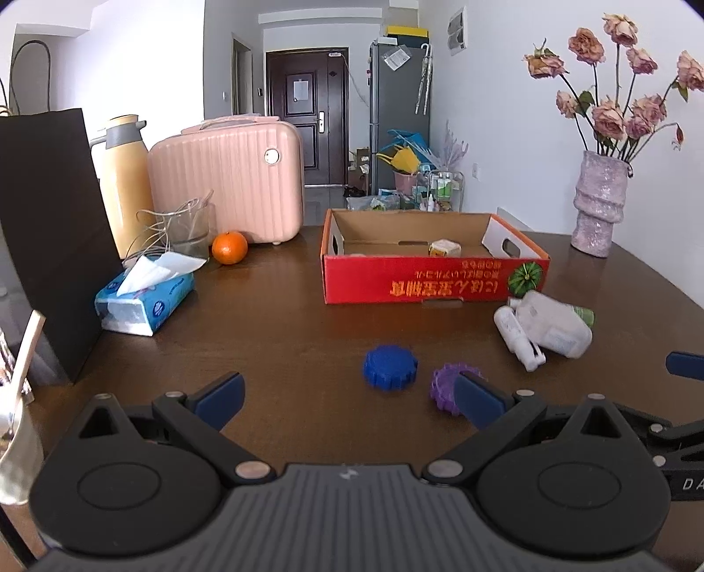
shallower of pixel column 119, row 301 and pixel column 533, row 426 - pixel column 533, row 426
depth margin pixel column 236, row 51 over pixel column 214, row 478 - 288.0 centimetres
pixel column 387, row 87 depth value - 262.0 centimetres
